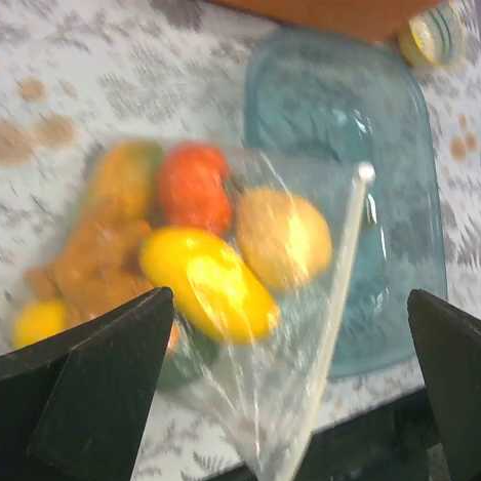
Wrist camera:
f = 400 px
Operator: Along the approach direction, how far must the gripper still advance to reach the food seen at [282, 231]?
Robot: 5.0 inches
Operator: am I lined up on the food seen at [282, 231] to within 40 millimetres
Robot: no
